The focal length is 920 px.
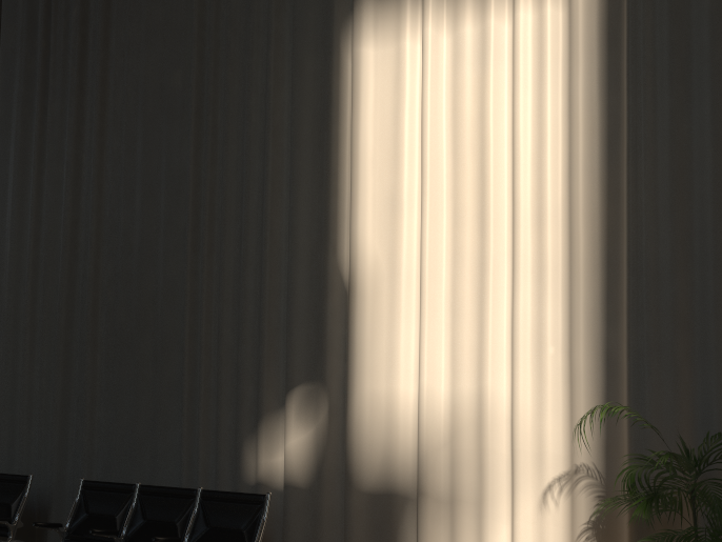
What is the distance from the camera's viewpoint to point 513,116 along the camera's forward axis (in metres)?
6.25

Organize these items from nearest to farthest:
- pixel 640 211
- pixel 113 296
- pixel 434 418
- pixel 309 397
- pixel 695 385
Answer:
pixel 695 385 → pixel 640 211 → pixel 434 418 → pixel 309 397 → pixel 113 296

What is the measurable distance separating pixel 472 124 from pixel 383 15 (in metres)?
1.14

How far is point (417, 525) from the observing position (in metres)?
6.10

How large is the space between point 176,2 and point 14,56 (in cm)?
214

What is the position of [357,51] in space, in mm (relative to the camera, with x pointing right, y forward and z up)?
(-34, 6908, 1577)

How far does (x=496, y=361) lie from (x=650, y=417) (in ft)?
3.38

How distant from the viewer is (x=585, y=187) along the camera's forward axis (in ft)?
19.3

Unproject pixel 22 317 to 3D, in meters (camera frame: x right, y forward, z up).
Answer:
(-3.22, 8.65, -0.44)

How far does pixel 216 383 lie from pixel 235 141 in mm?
1938

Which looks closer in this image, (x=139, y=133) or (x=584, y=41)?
(x=584, y=41)

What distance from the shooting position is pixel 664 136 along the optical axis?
18.8 ft

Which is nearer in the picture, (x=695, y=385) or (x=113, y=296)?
(x=695, y=385)

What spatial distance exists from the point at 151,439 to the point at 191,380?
0.68 meters

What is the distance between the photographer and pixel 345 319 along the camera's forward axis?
22.2 ft

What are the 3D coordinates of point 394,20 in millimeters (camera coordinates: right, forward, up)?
(228, 6842, 1768)

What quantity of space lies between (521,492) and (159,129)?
4.33 m

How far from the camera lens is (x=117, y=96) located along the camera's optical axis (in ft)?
27.1

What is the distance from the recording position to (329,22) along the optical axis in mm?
7093

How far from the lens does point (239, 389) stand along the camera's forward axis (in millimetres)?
7082

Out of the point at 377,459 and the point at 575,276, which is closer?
the point at 575,276

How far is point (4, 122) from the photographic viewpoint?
9.05 metres

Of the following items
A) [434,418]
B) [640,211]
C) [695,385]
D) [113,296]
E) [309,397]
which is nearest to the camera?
[695,385]
